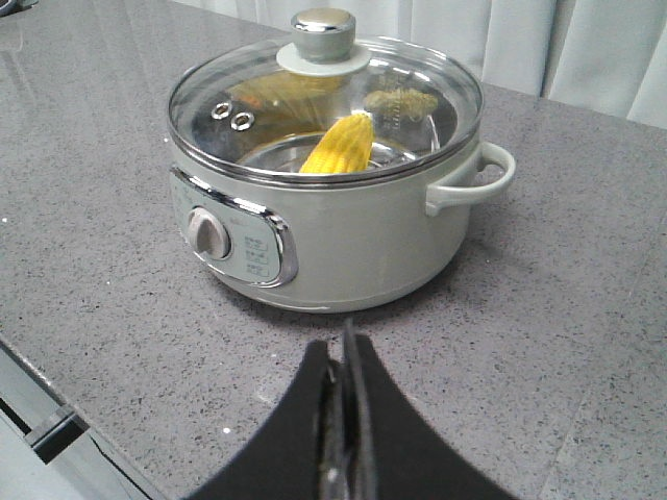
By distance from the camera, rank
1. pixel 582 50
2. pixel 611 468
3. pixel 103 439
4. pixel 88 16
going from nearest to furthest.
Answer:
pixel 611 468, pixel 103 439, pixel 582 50, pixel 88 16

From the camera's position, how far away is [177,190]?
0.372m

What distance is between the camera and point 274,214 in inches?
12.87

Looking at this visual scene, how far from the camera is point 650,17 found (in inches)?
22.66

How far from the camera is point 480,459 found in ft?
1.049

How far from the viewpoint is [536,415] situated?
341 mm

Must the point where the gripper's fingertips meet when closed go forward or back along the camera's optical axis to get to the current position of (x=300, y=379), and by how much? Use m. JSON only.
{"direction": "back", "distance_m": 0.023}

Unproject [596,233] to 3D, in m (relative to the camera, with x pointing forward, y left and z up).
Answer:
(0.479, -0.247, 0.004)

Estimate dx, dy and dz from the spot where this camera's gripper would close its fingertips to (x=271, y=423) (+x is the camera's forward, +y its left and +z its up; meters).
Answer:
(-0.037, 0.012, 0.003)

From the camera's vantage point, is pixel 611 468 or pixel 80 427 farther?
pixel 80 427

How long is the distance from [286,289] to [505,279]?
19.4 centimetres

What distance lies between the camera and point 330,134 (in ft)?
1.470

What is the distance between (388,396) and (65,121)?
0.705 meters

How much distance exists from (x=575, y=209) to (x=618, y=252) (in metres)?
0.065

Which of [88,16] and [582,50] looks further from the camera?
[88,16]

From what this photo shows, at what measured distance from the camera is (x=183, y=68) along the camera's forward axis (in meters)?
0.793

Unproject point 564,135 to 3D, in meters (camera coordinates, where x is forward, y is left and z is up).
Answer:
(0.614, -0.278, 0.121)

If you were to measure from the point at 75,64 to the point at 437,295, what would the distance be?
0.702 metres

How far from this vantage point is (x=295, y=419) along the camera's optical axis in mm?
81

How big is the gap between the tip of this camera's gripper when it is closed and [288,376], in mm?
262

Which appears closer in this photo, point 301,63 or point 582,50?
point 301,63

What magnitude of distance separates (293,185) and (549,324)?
0.760 feet

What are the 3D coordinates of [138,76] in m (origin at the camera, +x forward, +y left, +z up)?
(0.773, 0.287, 0.241)

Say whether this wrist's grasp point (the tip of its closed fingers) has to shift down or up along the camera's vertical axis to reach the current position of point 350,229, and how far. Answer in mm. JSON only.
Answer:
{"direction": "up", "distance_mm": 37}

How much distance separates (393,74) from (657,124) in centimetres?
37.6

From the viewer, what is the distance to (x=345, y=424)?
0.324 feet

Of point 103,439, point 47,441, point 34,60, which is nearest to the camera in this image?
point 103,439
